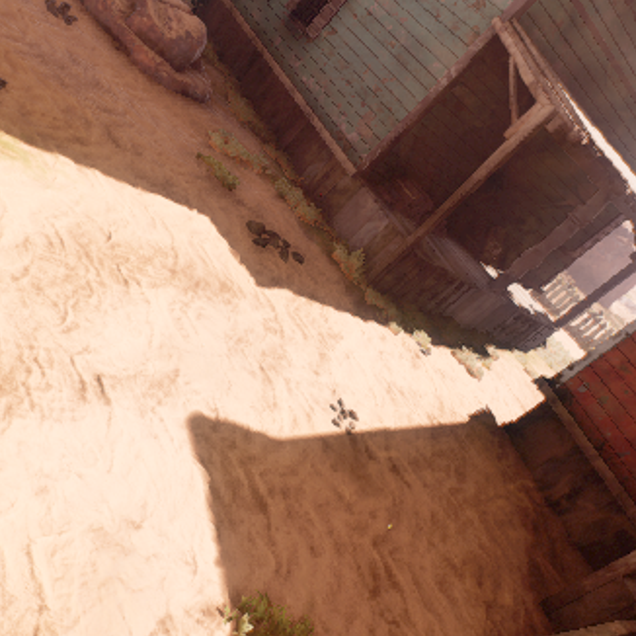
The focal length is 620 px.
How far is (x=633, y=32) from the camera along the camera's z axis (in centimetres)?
1090

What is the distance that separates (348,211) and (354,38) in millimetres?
3463

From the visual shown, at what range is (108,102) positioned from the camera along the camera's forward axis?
26.0 ft

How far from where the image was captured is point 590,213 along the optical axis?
11.2 meters

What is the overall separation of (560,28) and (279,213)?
532 cm

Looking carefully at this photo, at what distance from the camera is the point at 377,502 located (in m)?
5.81

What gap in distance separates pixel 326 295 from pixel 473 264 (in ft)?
16.0

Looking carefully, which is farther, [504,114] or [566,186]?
[566,186]

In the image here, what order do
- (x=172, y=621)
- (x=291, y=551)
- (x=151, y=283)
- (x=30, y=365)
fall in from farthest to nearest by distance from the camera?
(x=151, y=283)
(x=291, y=551)
(x=30, y=365)
(x=172, y=621)

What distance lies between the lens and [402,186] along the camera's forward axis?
36.1 feet

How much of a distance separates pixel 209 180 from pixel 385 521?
16.8 feet

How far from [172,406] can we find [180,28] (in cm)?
803

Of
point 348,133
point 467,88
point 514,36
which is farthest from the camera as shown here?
point 348,133

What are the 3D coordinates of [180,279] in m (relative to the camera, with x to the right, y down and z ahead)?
(-1.35, -0.38, 5.95)

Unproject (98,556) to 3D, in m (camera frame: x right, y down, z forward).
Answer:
(-1.21, 1.30, 3.36)

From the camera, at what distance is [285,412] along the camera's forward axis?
572cm

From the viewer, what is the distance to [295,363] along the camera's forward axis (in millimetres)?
6517

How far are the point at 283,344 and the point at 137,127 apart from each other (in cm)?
375

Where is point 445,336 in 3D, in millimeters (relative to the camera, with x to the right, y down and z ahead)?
(2121, 291, 10978)

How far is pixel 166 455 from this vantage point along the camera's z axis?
13.9 ft

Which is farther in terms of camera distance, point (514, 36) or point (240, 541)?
point (514, 36)

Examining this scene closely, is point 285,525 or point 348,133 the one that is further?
point 348,133

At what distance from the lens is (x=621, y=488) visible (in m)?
8.33
